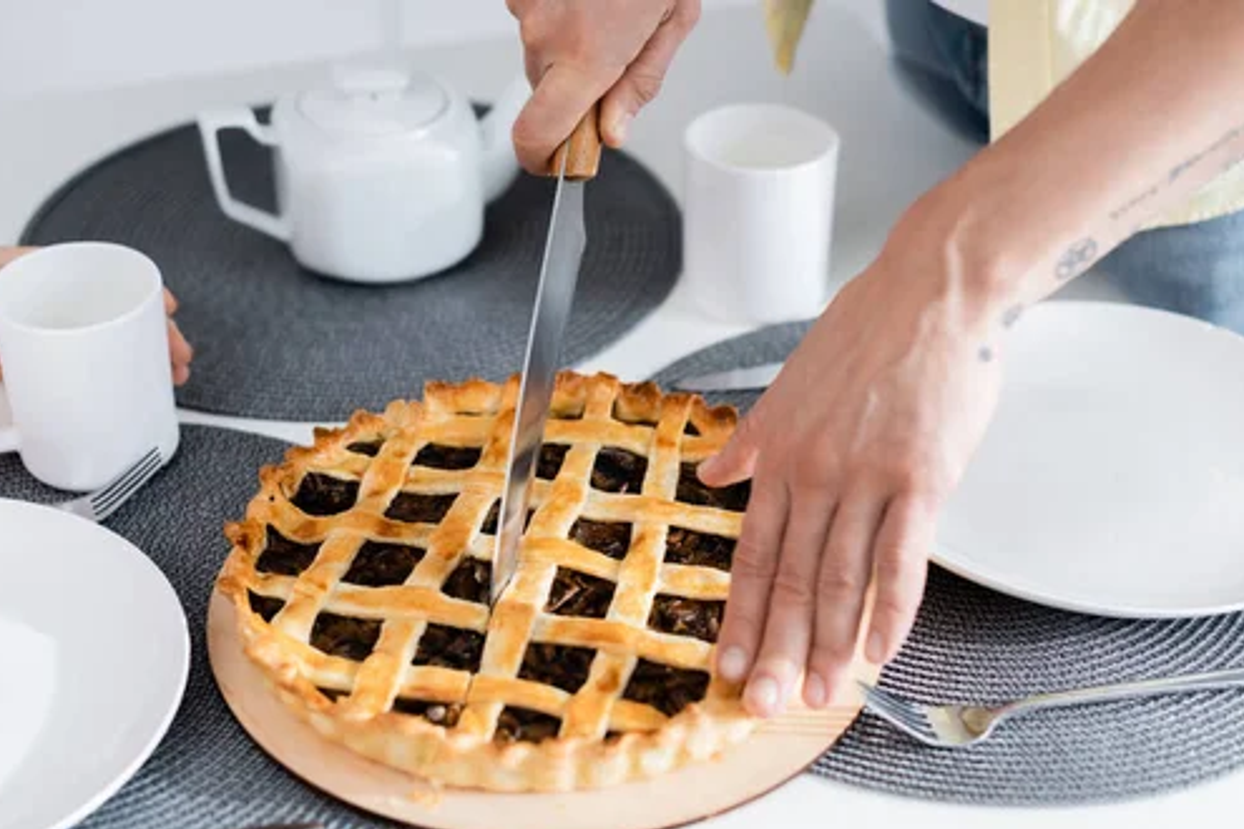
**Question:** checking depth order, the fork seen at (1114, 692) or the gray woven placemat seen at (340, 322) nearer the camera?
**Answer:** The fork

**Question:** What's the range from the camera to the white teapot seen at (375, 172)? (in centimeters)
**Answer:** 135.6 cm

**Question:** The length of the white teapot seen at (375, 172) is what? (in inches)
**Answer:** 6.6 in

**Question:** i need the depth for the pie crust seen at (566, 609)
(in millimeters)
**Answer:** 1109 mm

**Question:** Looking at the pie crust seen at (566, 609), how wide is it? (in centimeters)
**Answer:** 22.2 cm

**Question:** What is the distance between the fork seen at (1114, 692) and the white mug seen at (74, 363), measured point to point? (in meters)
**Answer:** 0.502 m

